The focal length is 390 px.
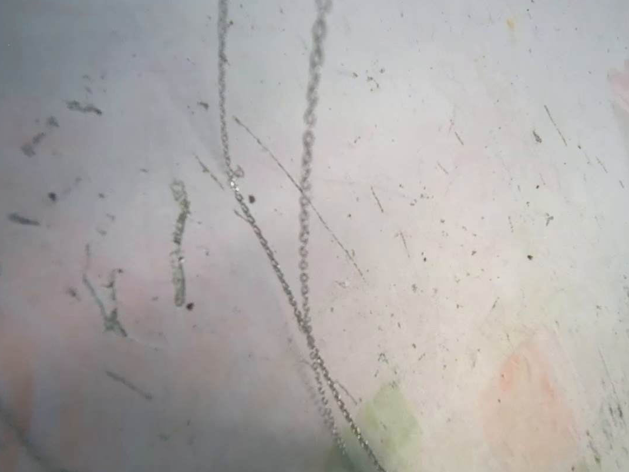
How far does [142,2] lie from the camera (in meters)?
0.11

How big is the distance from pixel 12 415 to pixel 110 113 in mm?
59

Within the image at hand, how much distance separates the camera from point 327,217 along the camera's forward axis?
4.31 inches

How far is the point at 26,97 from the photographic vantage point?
0.10 metres

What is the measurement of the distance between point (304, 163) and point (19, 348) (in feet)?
0.23

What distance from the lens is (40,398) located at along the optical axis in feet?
0.26

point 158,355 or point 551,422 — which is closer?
point 158,355

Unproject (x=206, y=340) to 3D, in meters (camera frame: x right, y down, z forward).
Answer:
(-0.023, 0.022, 0.092)

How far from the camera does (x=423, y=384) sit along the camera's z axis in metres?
0.10

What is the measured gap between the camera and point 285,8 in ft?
0.40

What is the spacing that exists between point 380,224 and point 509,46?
0.319 feet

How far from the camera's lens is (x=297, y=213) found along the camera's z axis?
0.351 feet

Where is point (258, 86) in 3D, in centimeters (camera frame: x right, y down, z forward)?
(-1.3, -3.5, 11.3)

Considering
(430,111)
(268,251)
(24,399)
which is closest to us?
(24,399)

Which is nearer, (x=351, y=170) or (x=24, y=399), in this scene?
(x=24, y=399)

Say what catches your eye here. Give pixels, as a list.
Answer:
- thin silver chain [305, 212]

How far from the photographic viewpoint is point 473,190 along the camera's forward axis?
5.14 inches

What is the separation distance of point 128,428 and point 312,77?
0.305 feet
